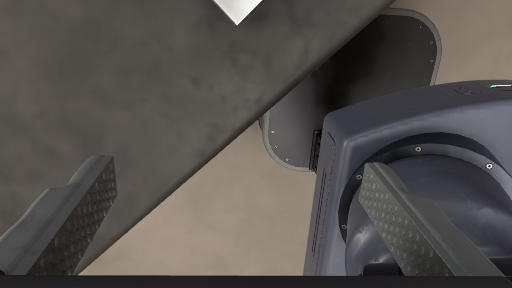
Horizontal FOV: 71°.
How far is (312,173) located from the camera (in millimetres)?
1377

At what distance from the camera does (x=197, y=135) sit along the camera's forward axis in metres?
0.386

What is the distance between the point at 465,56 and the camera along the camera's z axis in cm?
123.8

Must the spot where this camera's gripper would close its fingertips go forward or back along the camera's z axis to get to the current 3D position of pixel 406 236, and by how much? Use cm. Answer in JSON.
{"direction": "back", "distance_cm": 3.9}

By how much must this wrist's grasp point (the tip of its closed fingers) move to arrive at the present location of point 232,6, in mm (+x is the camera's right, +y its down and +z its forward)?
(-14, -132, 141)

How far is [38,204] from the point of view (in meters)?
0.116

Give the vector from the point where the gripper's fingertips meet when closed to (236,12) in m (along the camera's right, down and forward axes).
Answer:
(-0.010, -0.127, 0.143)

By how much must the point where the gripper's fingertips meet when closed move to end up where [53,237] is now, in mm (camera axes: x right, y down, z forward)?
(-52, 11, -60)

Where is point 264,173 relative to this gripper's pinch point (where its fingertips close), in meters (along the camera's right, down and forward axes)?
(0.039, 0.096, 1.202)

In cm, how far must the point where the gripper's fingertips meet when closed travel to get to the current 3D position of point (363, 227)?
14.9

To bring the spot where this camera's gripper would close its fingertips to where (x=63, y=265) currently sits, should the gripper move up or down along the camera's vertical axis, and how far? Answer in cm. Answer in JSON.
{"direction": "down", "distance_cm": 2.1}

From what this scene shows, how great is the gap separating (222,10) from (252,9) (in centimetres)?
2.5

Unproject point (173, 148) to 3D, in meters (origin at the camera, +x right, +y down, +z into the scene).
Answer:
(-0.090, 0.005, 0.390)

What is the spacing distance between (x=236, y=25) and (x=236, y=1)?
0.063 feet

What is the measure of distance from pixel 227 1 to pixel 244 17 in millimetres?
19

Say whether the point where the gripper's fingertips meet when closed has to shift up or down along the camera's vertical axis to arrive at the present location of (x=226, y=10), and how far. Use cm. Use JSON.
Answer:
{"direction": "up", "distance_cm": 12.9}

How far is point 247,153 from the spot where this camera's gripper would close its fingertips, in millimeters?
1166

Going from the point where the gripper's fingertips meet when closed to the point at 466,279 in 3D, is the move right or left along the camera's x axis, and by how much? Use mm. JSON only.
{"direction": "right", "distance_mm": 52}

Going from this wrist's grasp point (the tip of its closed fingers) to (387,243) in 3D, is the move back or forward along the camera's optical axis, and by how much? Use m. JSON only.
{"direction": "back", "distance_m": 0.024}

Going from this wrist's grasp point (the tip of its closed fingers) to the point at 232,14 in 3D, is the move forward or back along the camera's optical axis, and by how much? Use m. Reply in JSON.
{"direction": "forward", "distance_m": 0.143}
